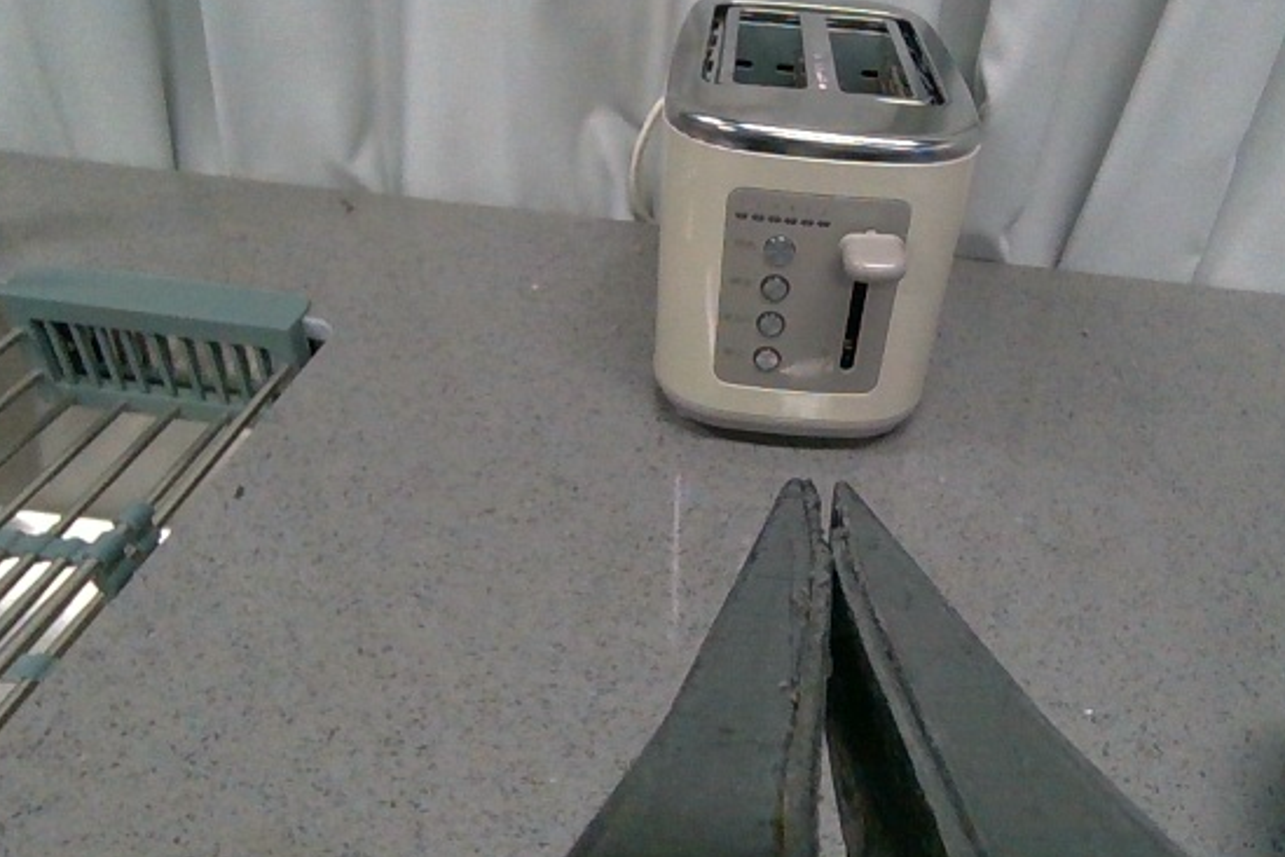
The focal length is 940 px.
Operator: Tell me if the toaster at [815, 127] would slide into a 23 centimetres opening without touching the sides.
(A) Yes (B) No
Robot: A
Operator: Hey, which is nearer the camera, the toaster at [815, 127] or the metal dish rack at [122, 380]?
(A) the toaster (B) the metal dish rack
Robot: A
Operator: Please estimate how far the metal dish rack at [122, 380] lies from the toaster at [815, 127].
(A) 50 centimetres (B) 23 centimetres
Robot: A
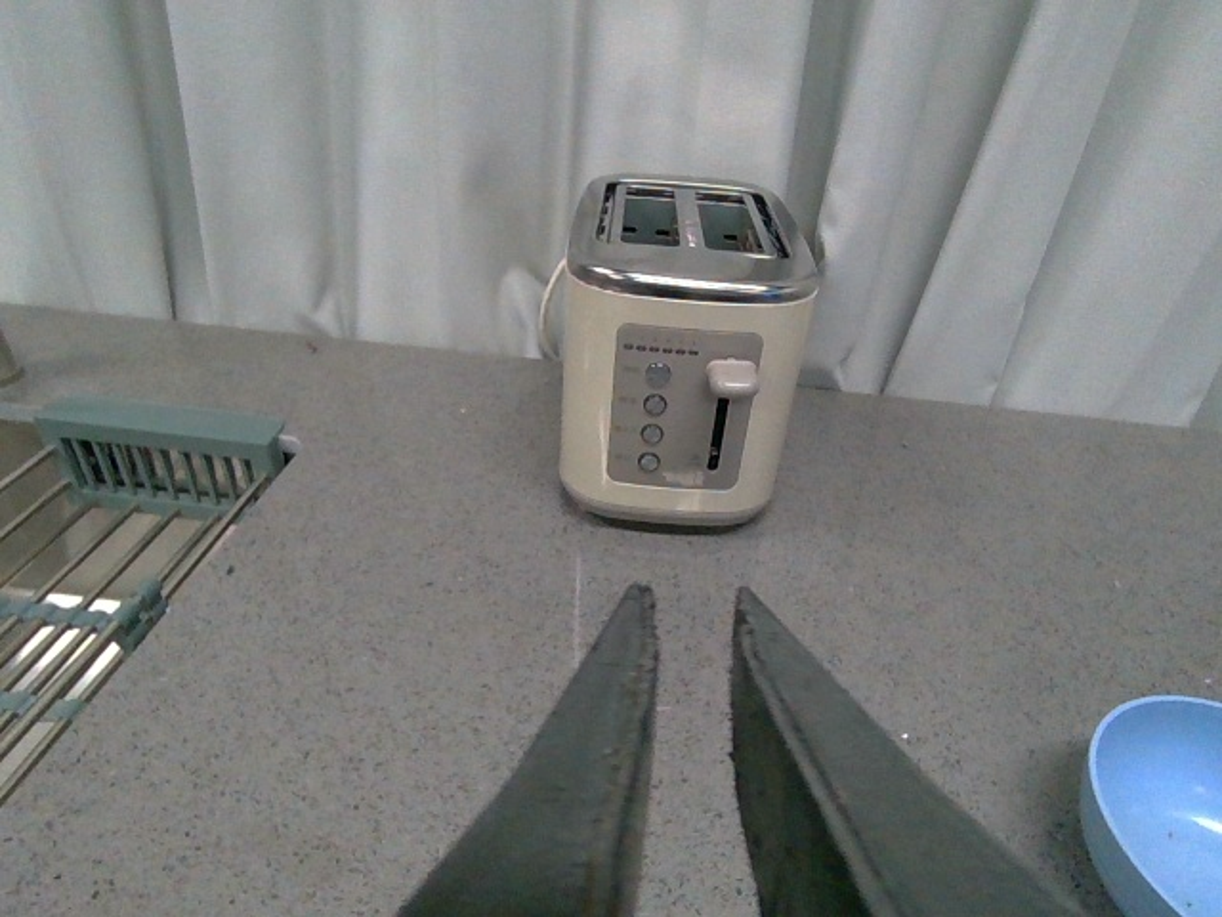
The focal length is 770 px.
Operator: Hey, which is nearer the camera, the toaster at [659, 405] or the metal dish rack at [111, 524]?
(A) the toaster (B) the metal dish rack
Robot: A
Operator: Please estimate how far the metal dish rack at [111, 524] lies from the toaster at [659, 405].
(A) 44 centimetres (B) 27 centimetres
Robot: A
